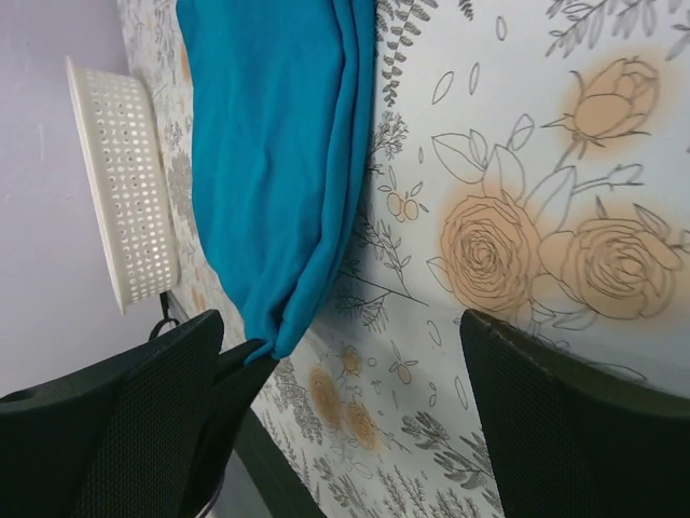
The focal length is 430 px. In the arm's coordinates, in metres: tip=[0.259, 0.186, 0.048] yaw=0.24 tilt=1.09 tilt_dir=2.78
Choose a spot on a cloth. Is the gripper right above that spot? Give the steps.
Cloth: pixel (281, 69)
Going straight down, the gripper lands at: (426, 294)
Offset right in the picture ≈ -0.091 m
Offset up in the picture ≈ 0.088 m
Picture right, in the arm's axes = (cos(yaw), sin(yaw)) = (cos(0.24), sin(0.24)) = (0.971, 0.238)
Picture up, in the arm's axes = (-sin(yaw), cos(yaw)) = (-0.238, 0.971)
Move = offset right * picture right + offset up * picture up = -0.091 * (0.971, 0.238) + 0.088 * (-0.238, 0.971) = (-0.109, 0.064) m
Target = tip + move = (0.259, 0.186) + (-0.109, 0.064) = (0.150, 0.250) m
Distance to move = sqrt((-0.109)^2 + 0.064^2) = 0.126 m
Lined up (within 0.02 m)? 0.126 >= 0.02, so no
